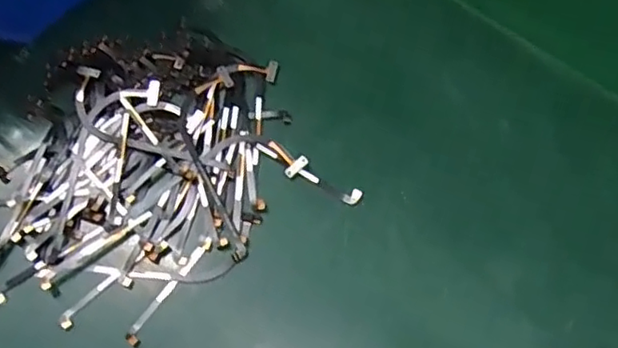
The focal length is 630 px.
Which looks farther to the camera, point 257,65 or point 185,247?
point 257,65

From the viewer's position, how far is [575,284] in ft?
0.825

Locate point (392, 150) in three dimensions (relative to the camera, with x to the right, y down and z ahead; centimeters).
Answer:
(3.7, -1.0, 27.7)

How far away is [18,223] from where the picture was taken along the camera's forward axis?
10.57 inches

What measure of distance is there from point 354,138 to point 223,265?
8.0 cm

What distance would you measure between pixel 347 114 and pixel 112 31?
0.125m

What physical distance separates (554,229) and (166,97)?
17.9 cm

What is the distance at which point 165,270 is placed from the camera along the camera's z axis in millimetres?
262

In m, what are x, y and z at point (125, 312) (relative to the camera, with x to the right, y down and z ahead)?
(-0.074, 0.056, 0.255)

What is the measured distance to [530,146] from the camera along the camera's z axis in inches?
10.79

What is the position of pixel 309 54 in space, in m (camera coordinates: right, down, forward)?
(0.000, -0.057, 0.303)

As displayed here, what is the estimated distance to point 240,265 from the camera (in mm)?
260

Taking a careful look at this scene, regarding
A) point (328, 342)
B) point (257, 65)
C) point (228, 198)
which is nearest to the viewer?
point (328, 342)

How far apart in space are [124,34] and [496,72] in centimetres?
18.0

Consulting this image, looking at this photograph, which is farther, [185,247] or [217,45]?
[217,45]

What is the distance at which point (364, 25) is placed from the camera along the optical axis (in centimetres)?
31.1

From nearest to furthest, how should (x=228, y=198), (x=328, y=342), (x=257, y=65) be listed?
(x=328, y=342)
(x=228, y=198)
(x=257, y=65)

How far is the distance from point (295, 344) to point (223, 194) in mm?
71

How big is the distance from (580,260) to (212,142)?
0.163 meters

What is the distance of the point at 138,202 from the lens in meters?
0.272

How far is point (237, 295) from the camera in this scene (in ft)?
0.832

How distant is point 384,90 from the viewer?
290mm

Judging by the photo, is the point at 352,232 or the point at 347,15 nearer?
the point at 352,232
